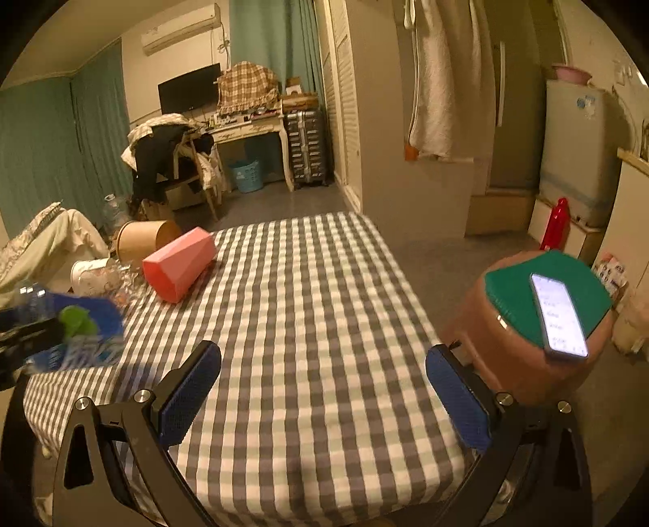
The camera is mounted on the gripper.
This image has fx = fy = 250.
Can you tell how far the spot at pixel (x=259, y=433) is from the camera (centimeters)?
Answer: 14.3 centimeters.
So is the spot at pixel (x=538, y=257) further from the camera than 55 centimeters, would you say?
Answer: No.
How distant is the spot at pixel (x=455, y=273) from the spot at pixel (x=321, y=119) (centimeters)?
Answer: 165.4 centimeters.
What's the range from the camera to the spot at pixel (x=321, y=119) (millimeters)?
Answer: 1837 millimeters.
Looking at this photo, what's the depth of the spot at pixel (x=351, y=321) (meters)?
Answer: 0.218 meters.
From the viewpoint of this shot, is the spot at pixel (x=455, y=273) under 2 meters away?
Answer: Yes.
